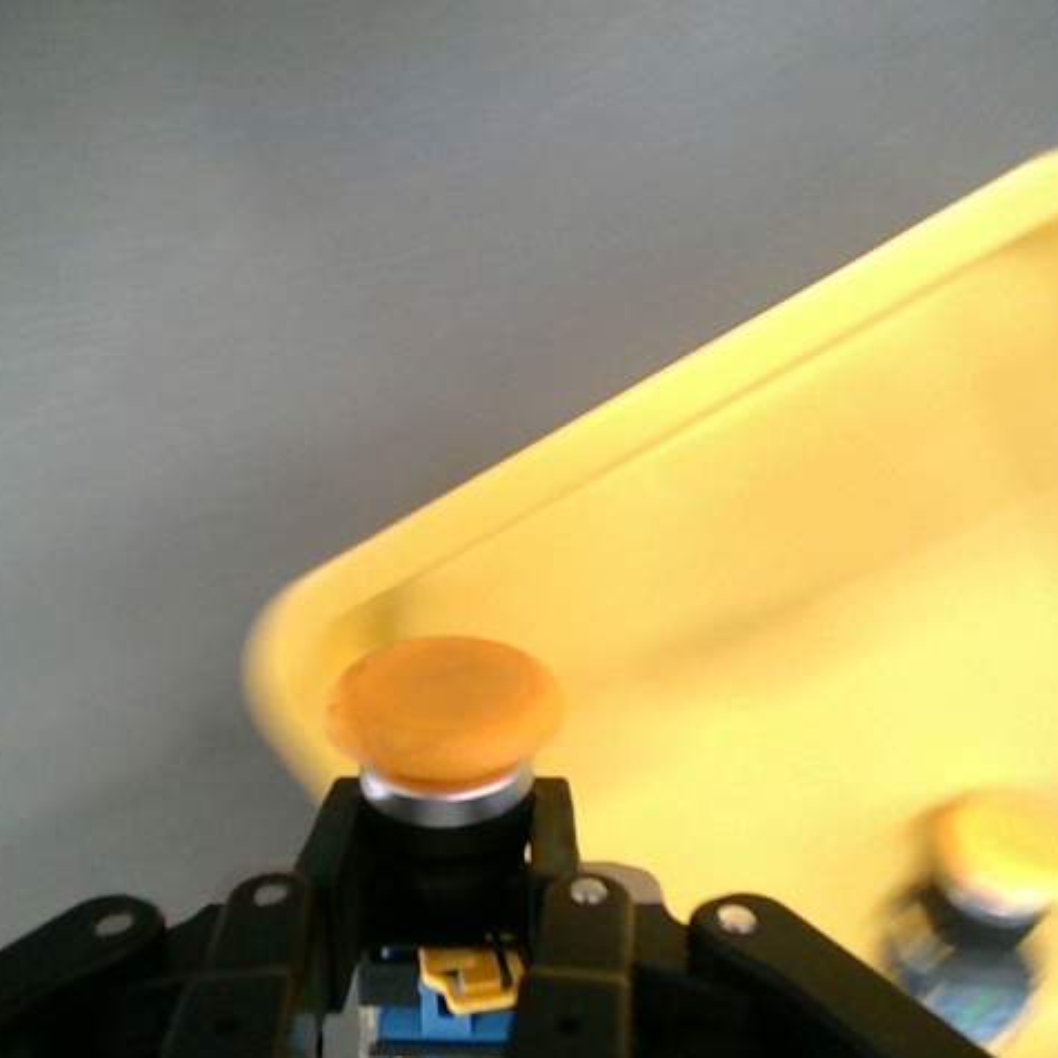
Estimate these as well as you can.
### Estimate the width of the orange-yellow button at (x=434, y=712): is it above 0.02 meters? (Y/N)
Y

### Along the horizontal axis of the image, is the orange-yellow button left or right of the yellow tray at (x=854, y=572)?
Left

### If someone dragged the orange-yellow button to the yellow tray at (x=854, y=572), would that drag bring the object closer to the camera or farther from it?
Farther

